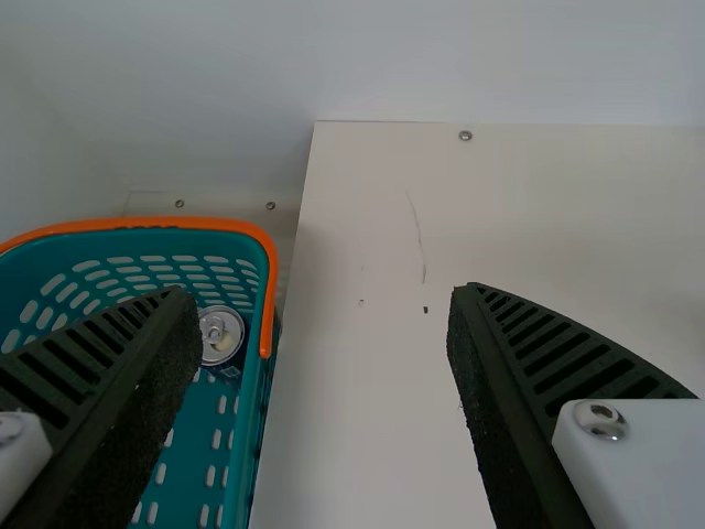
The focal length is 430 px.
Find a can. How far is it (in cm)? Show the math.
Location: (221, 334)
Opposite edges: (221, 306), (221, 379)
Size in the image = 379 - 306 = 73 px
Actual size ~ 6.7 cm
Depth = focal length * actual size / size in the image = 430 * 6.7 / 73 = 39.5 cm
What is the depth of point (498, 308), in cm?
10.7
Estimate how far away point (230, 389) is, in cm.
49.6
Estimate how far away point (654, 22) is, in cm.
36.1
